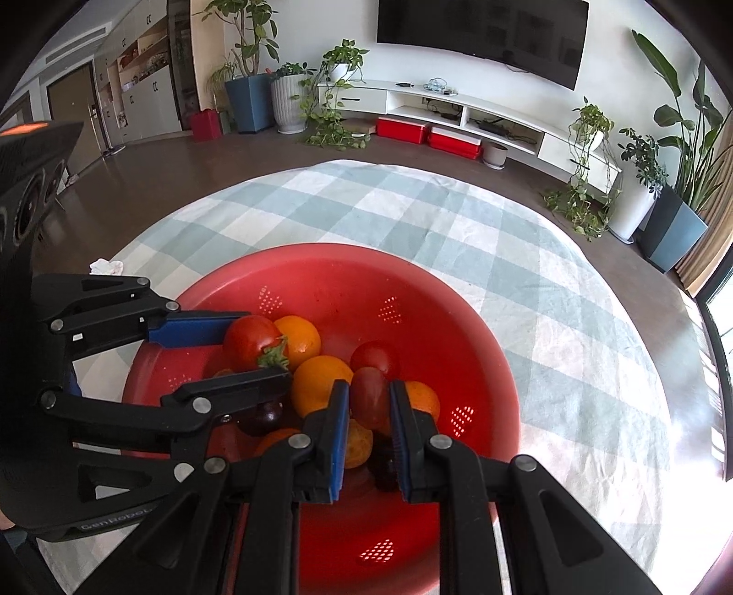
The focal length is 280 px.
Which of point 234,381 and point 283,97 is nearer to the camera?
point 234,381

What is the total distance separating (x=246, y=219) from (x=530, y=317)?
0.306 metres

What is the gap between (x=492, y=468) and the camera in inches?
2.73

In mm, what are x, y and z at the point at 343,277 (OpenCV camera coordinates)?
(-15, -25, 175)

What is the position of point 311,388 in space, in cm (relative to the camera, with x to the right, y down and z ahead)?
(-2.9, 3.6, 13.9)

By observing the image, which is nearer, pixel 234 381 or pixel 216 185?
pixel 234 381

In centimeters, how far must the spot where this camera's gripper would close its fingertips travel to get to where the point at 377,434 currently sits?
3.0

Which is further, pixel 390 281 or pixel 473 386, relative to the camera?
pixel 390 281

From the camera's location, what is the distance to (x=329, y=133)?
1600mm

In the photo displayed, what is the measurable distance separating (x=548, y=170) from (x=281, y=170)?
6.012 feet

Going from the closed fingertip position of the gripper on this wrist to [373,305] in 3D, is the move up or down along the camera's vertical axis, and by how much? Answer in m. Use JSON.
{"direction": "up", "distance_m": 0.044}

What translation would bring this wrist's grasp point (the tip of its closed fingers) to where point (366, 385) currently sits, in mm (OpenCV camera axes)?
(-1, -7, -10)

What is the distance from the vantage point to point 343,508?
128 millimetres

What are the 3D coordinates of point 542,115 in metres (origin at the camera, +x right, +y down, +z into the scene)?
(1.175, -1.361, 1.236)

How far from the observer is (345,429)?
9.7 centimetres

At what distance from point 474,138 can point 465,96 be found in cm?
32.7

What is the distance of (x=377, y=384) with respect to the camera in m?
0.120

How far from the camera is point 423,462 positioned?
74 millimetres

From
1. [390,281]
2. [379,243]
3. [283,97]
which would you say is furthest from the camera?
[283,97]

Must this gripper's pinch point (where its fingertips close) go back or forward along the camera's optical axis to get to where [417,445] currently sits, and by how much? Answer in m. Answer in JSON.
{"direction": "back", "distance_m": 0.050}

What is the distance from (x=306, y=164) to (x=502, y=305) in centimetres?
157.9

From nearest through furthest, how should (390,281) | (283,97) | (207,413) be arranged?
(207,413) < (390,281) < (283,97)

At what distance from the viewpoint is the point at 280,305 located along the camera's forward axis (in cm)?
18.1

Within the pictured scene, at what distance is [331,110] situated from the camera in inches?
60.22

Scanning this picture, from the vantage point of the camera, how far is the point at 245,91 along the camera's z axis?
5.018 feet

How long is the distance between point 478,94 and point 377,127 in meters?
0.771

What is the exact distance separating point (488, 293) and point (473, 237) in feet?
0.259
